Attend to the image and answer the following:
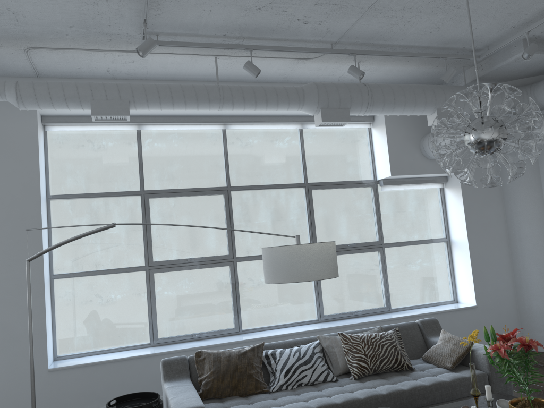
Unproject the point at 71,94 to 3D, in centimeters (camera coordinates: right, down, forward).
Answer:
(-160, -88, 377)

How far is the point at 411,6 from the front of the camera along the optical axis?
365 centimetres

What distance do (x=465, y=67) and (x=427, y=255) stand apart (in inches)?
926

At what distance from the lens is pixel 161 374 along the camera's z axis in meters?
3.61

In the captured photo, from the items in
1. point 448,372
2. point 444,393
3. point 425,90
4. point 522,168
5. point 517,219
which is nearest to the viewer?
point 522,168

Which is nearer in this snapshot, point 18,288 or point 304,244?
point 304,244

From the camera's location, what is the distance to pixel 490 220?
5690 mm

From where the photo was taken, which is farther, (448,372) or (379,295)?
(379,295)

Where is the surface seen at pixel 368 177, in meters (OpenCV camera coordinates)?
(5.56, -1.51, 27.03)

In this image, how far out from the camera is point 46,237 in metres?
4.43

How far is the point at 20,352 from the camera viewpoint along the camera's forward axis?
407 cm

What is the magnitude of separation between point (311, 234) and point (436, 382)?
2.29 m

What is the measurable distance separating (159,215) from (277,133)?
27.5 feet

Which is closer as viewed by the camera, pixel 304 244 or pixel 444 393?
pixel 304 244

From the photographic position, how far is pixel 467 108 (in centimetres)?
492

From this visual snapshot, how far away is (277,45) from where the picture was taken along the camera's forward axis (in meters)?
4.15

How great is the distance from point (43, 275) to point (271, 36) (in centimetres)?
289

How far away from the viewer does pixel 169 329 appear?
59.4ft

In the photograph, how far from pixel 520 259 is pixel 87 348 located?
14522 millimetres

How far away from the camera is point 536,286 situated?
5.51m

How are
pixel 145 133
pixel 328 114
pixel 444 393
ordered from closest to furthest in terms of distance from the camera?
pixel 444 393 < pixel 328 114 < pixel 145 133

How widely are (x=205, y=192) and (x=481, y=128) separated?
3.25 m

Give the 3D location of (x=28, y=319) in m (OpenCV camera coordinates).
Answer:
(-1.65, 0.78, 3.20)
